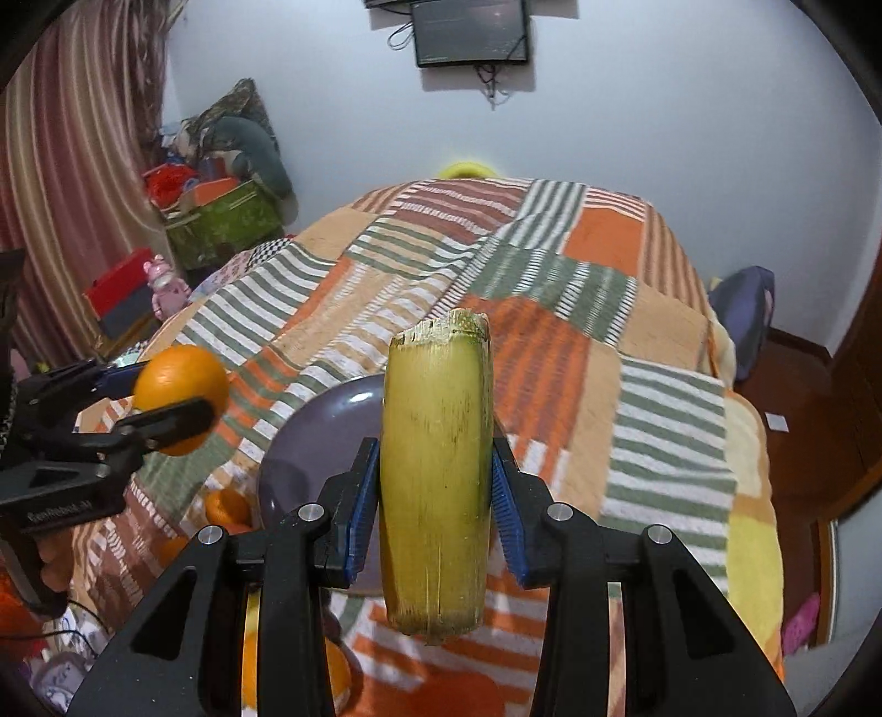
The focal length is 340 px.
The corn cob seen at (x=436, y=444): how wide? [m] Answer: roughly 0.034m
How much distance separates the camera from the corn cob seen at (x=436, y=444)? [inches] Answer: roughly 3.9in
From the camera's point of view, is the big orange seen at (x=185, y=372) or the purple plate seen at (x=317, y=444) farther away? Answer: the purple plate
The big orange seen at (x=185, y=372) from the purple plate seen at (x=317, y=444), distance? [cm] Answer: roughly 14.9cm
